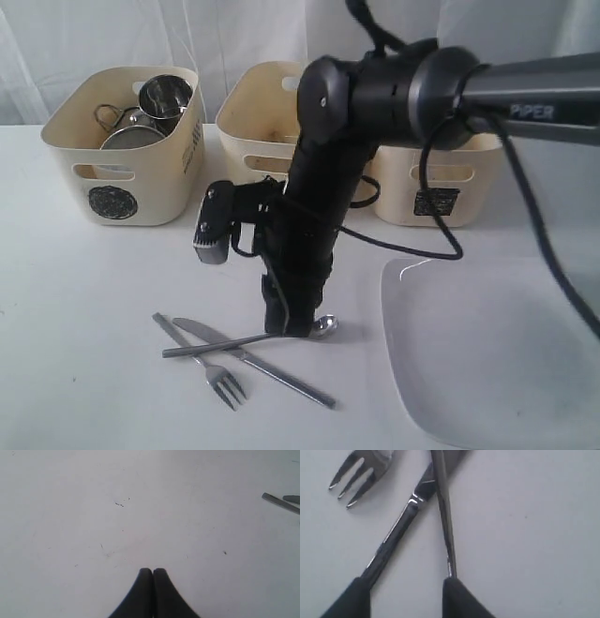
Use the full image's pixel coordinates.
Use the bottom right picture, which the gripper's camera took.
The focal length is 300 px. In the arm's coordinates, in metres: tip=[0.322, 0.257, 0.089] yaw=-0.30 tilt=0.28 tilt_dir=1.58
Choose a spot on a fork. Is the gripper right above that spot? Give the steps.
Fork: at (360, 469)
Where the gripper would land: (414, 575)
Offset right in the image ~ -0.037 m
Offset up in the image ~ 0.068 m
Image right, in the arm's axes = (cos(yaw), sin(yaw)) = (cos(-0.30), sin(-0.30)) = (0.955, -0.296)
Image up, in the arm's axes = (-sin(yaw), cos(yaw)) = (0.296, 0.955)
Move = offset right * image right + offset up * image up = -0.037 * (0.955, -0.296) + 0.068 * (0.296, 0.955) = (-0.015, 0.076) m
New position = tip + move = (0.322, 0.257) + (-0.015, 0.076) = (0.307, 0.333) m
Length of the move = sqrt((-0.015)**2 + 0.076**2) = 0.077 m
Lined up (within 0.02 m)? 0.077 >= 0.02, so no
